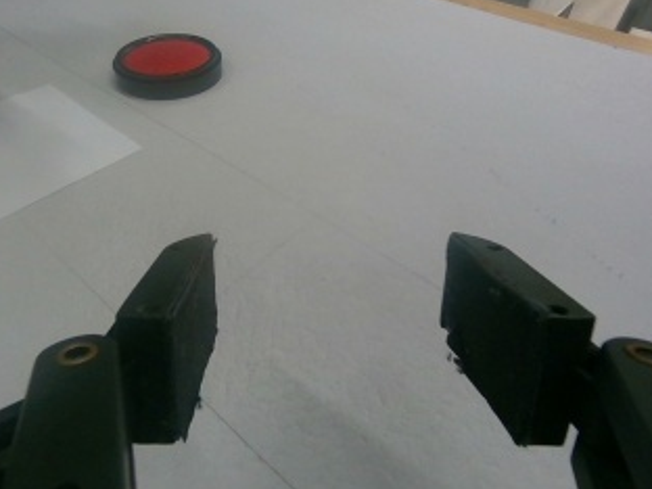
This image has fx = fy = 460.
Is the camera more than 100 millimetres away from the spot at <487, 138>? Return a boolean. true
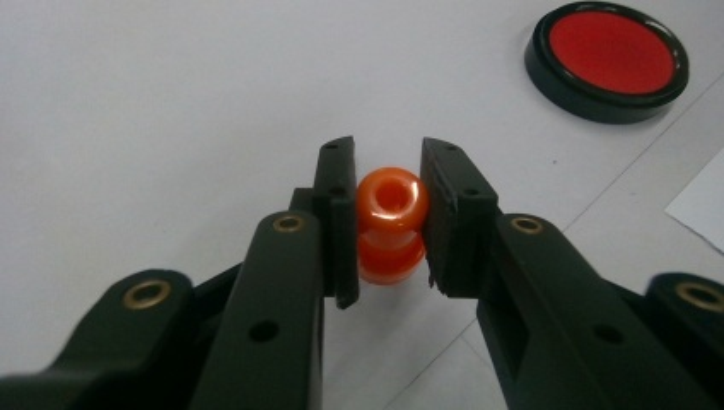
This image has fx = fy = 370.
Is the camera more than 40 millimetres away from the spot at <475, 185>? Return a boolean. true
